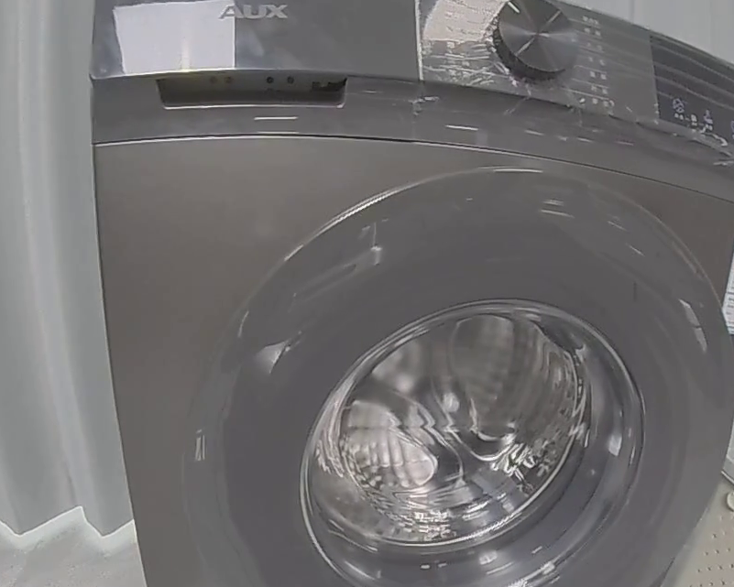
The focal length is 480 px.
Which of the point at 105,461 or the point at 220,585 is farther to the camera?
the point at 105,461

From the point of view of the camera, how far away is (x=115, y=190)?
299 millimetres

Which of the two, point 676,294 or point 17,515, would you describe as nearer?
point 676,294

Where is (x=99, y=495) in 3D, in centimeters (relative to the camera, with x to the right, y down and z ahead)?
(-53.2, 39.0, 79.3)

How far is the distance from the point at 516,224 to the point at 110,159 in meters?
0.272

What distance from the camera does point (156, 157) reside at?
29.9 centimetres

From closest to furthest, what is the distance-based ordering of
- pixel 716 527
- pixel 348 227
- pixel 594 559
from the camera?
pixel 348 227, pixel 594 559, pixel 716 527

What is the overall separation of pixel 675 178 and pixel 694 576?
0.779 meters

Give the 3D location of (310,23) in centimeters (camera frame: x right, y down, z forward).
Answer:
(-3.1, -17.6, 29.7)

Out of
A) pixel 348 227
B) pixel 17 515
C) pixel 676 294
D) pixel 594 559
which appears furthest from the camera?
pixel 17 515

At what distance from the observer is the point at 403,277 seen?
1.056ft

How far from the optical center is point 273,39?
29.3 centimetres

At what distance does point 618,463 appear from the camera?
0.407 metres

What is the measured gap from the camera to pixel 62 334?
0.756m

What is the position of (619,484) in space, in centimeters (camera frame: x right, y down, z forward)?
(24.3, 16.6, 40.2)

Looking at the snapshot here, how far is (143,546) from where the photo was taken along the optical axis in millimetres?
349

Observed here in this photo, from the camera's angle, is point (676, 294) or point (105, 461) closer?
point (676, 294)

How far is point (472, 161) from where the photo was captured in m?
0.334

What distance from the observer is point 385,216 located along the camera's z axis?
30.5 cm

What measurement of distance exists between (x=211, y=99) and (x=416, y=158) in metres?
0.139

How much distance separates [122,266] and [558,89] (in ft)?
1.068

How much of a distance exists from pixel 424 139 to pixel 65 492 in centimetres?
101.0

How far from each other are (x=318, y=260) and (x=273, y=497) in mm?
182
